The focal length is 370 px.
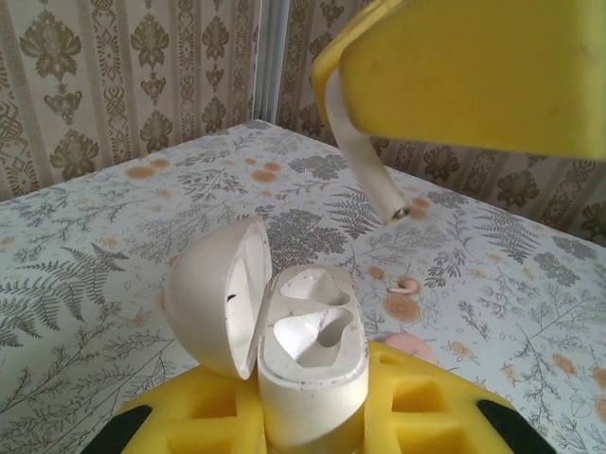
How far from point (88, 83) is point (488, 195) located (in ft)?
2.194

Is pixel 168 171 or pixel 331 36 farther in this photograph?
pixel 331 36

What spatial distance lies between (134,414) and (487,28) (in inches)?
3.11

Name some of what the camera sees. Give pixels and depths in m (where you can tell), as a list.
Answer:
- hinged lid (219, 294): 0.060 m
- charging case (312, 359): 0.065 m
- pink disc (412, 347)

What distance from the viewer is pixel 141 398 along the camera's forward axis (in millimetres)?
65

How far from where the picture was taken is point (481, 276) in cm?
45.6

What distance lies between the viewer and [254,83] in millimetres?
788

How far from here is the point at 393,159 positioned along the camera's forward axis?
2.447 feet

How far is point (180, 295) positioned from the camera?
63mm

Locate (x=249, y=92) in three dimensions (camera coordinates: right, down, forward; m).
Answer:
(-0.121, -0.289, 0.785)

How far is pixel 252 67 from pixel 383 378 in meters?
0.790

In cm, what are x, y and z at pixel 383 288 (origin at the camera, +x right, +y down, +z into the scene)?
(8.5, 6.7, 41.0)

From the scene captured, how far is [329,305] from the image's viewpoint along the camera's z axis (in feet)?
0.253

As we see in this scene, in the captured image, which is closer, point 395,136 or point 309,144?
point 395,136

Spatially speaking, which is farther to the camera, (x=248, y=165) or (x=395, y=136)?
(x=248, y=165)

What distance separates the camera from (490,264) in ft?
1.579

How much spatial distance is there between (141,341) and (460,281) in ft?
1.155

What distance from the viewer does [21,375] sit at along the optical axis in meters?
0.265
